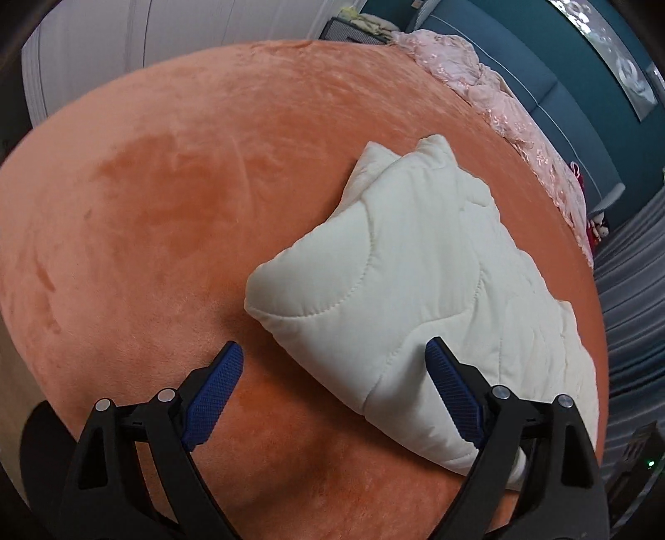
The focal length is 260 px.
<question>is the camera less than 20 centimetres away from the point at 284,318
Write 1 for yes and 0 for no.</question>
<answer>1</answer>
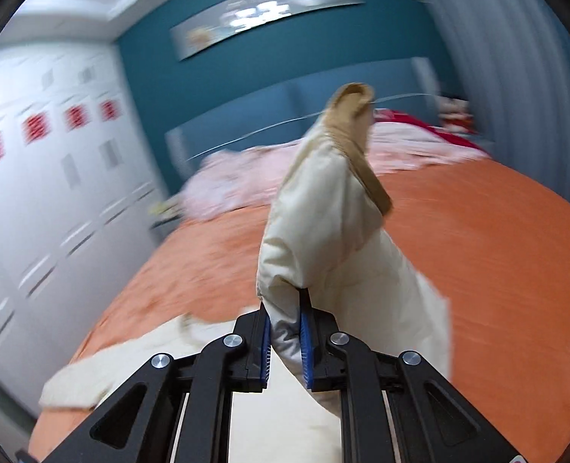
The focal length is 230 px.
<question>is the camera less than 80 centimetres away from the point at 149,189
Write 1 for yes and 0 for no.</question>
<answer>0</answer>
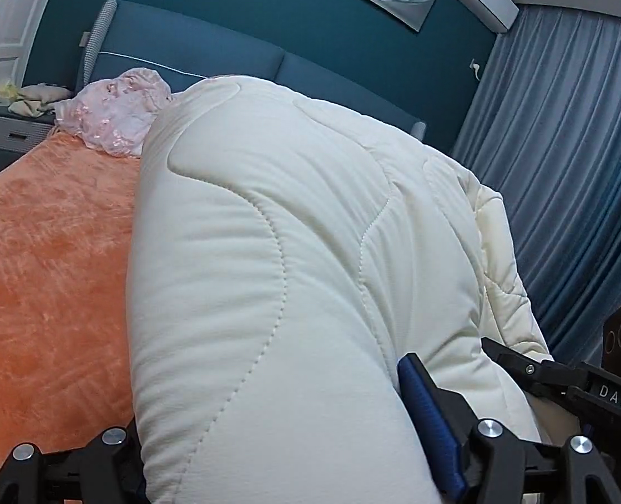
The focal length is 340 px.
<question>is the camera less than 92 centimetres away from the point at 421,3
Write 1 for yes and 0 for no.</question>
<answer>0</answer>
